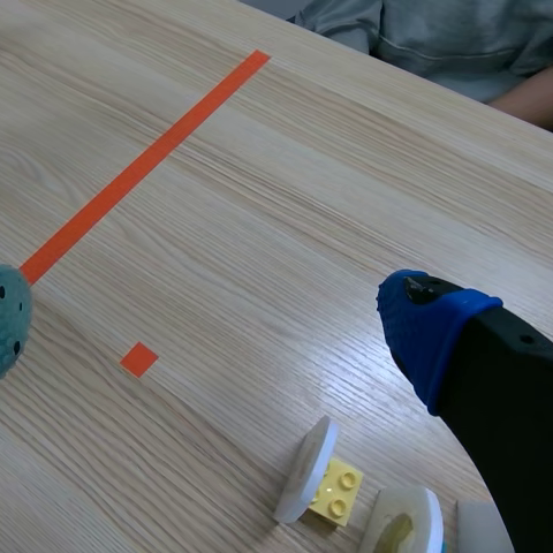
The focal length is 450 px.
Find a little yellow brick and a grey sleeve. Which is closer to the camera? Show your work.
Little yellow brick: pixel (335, 495), depth ~ 26.1 cm
Grey sleeve: pixel (348, 22), depth ~ 62.7 cm
Compare the depths: 26.1 < 62.7
Answer: little yellow brick
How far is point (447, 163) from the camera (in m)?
0.407
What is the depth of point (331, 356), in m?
0.321
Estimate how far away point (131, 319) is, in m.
0.331
